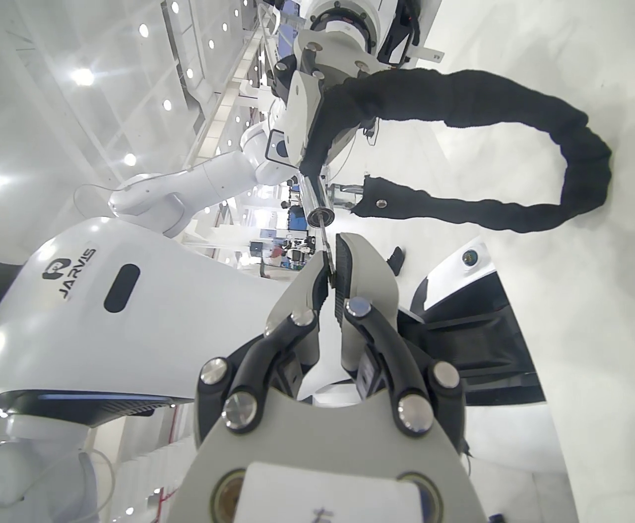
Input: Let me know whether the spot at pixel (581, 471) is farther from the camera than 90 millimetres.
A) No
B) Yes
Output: B
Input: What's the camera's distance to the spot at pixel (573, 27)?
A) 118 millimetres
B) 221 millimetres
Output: B
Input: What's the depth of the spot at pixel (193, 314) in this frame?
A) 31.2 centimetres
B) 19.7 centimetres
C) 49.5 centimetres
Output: A
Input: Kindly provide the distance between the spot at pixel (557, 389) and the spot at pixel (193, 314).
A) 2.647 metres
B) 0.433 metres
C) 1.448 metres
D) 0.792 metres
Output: B
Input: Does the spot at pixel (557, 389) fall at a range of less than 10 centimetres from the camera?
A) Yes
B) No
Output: B
